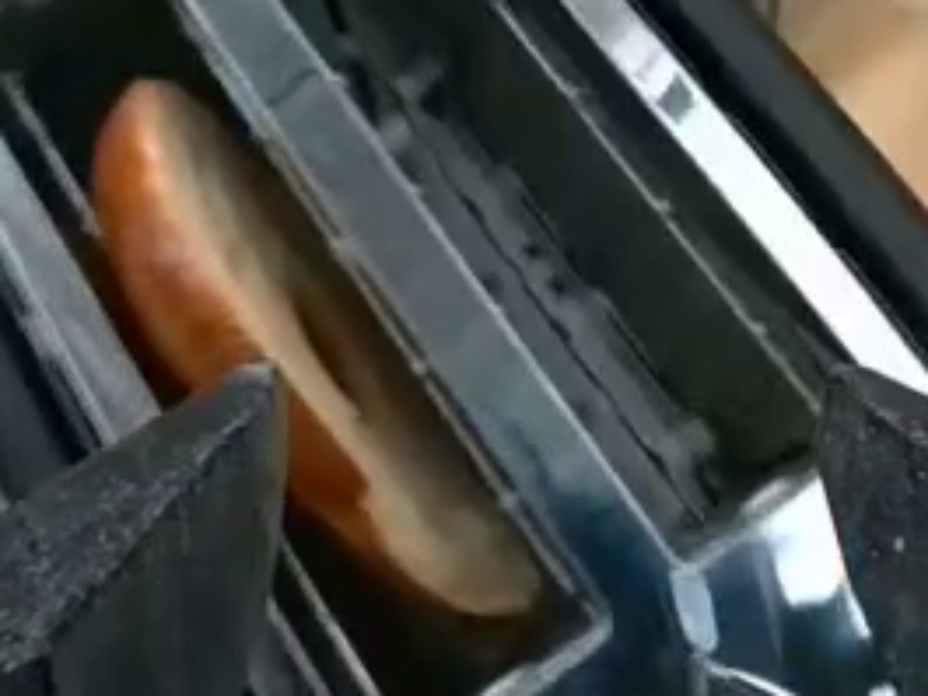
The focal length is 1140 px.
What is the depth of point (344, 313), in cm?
15.5
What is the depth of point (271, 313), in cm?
15.0
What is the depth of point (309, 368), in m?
0.147
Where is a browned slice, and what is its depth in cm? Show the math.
Location: (253, 334)
Edges: (108, 114), (456, 614)
Size in pixels = √((456 − 108)² + (614 − 114)²) = 609 px
Physical size ≈ 8.5 cm
Depth = focal length × physical size / size in pixels = 1140 × 8.5 / 609 = 15.9 cm
